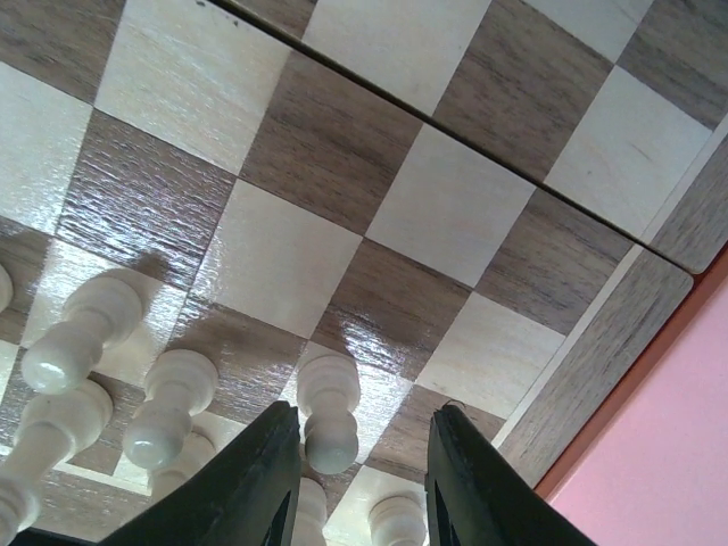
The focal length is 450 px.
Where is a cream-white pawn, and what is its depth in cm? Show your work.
Position in the image: (102, 313)
Edges: (36, 390), (126, 284)
Span in the image = sqrt((126 - 36)^2 + (390 - 284)^2) = 139 px
Real span ≈ 2.8 cm
Depth = focal length * real span / span in the image = 450 * 2.8 / 139 = 9.1 cm
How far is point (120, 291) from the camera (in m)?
0.098
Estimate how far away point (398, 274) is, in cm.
10.7
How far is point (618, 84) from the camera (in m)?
0.097
